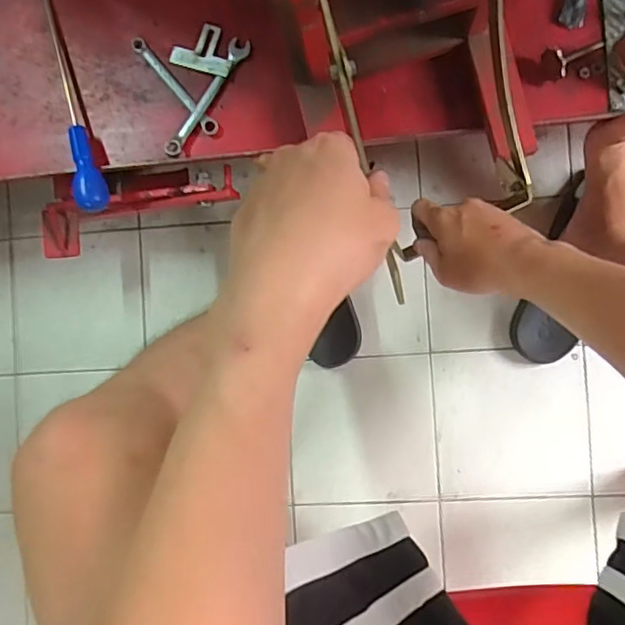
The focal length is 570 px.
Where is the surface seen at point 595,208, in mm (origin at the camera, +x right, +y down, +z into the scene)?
(311, -115, 623)

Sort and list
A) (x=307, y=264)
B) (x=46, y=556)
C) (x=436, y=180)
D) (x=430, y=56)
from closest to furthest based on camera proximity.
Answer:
(x=307, y=264), (x=46, y=556), (x=430, y=56), (x=436, y=180)

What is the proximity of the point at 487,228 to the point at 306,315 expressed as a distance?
24.8 cm

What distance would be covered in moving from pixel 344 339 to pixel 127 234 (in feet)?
1.119

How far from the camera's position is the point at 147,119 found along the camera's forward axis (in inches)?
24.34

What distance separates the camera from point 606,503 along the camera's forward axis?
736mm

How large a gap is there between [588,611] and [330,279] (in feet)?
1.024

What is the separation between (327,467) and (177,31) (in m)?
0.567

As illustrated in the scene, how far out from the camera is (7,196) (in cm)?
80.5

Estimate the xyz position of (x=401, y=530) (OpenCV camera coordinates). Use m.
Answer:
(0.065, 0.159, 0.413)

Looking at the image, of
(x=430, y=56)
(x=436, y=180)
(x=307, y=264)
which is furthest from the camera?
(x=436, y=180)

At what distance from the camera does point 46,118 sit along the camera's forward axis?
2.026ft

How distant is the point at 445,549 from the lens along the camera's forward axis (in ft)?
2.498

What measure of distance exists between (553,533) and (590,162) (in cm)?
47.7

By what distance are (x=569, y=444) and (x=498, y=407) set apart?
0.103 m

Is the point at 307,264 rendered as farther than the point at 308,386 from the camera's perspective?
No

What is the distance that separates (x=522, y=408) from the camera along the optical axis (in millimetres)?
757

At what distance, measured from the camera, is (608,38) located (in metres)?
0.566

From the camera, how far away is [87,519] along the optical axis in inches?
10.55

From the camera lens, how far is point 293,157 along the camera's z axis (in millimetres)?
275

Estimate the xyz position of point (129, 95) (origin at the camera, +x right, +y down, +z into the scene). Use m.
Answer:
(-0.198, -0.235, 0.614)

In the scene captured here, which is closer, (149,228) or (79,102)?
(79,102)

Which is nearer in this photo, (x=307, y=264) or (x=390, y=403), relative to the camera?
(x=307, y=264)
